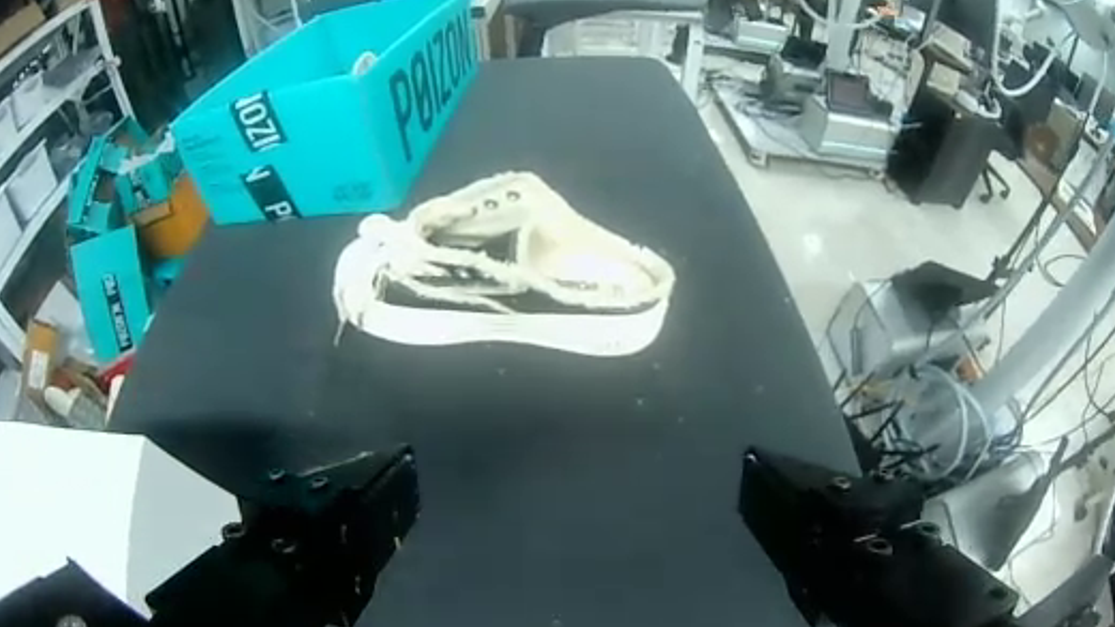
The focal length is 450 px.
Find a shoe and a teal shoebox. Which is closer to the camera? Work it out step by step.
Shoe: at (521, 289), depth ~ 27.1 cm
Teal shoebox: at (319, 129), depth ~ 36.1 cm
Comparison: 27.1 < 36.1
Closer to the camera: shoe
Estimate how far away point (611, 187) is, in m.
0.480
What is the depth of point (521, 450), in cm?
28.6
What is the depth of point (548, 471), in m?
0.276
